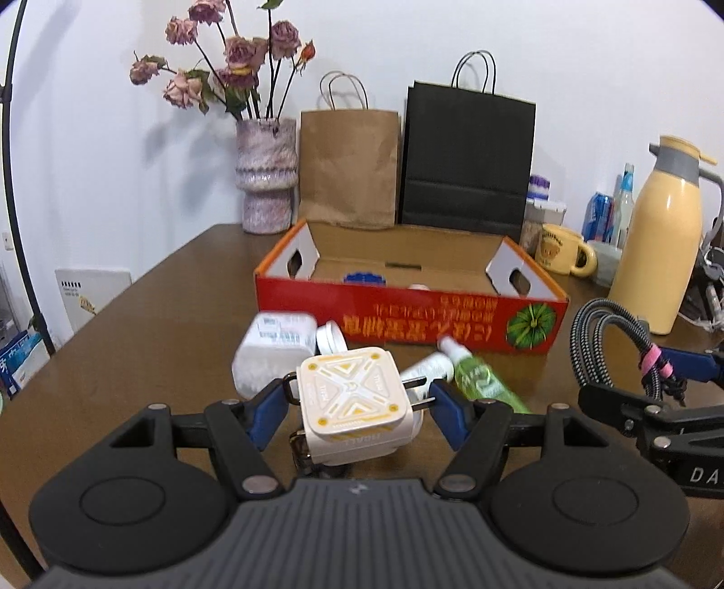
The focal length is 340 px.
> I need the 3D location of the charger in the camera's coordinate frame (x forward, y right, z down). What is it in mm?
[126, -3, 36]
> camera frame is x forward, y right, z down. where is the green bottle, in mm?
[266, 97, 64]
